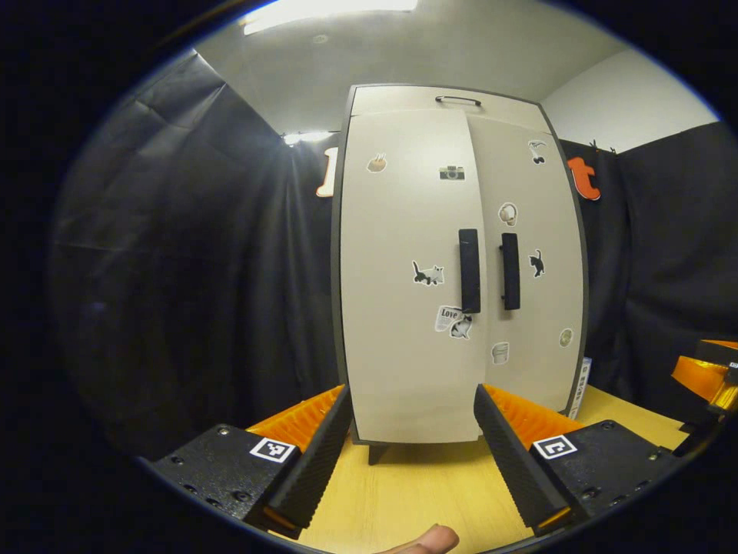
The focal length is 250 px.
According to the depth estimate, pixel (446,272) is 0.364 m from the camera.
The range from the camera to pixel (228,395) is 0.596 m.
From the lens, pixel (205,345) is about 0.562 m away.
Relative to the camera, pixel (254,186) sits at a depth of 0.830 m.
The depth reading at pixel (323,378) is 1.030 m.
